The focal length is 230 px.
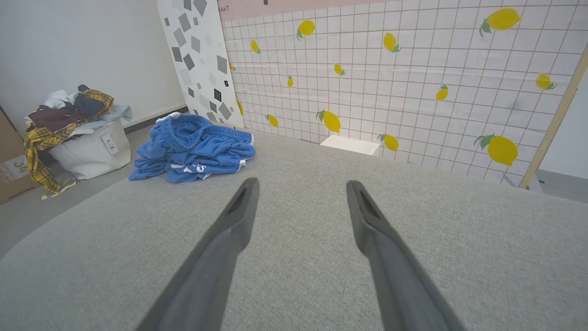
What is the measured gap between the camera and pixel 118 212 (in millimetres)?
333

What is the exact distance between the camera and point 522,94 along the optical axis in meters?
0.590

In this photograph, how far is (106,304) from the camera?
216mm

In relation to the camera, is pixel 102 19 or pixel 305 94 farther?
pixel 102 19

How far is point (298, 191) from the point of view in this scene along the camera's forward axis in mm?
325

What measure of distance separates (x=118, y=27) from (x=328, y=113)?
5.158 feet

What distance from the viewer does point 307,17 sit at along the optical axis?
0.831 metres

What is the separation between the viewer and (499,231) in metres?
0.237

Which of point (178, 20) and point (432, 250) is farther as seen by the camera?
point (178, 20)

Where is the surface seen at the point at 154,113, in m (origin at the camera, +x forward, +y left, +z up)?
(1.806, 1.117, 0.411)

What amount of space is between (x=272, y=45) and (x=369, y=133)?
554 mm

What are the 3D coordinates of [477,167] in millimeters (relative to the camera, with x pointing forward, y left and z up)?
(738, -606, -8)

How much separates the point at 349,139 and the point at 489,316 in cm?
83.5

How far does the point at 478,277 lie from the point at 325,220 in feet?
0.493

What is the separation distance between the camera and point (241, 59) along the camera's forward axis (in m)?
1.104

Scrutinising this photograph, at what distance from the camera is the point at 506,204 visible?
27.4 cm

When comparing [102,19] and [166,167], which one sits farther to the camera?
[102,19]

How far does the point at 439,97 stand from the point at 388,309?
82.1 cm

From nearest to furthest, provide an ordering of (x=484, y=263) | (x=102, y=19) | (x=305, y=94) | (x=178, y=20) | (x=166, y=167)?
(x=484, y=263), (x=166, y=167), (x=305, y=94), (x=178, y=20), (x=102, y=19)

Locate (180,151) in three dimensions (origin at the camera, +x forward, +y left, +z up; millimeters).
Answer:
(352, 176, 20)

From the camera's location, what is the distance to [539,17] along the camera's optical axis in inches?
19.89

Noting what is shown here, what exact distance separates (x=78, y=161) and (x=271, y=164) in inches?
52.73

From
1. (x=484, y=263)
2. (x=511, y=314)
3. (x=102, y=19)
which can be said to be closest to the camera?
(x=511, y=314)
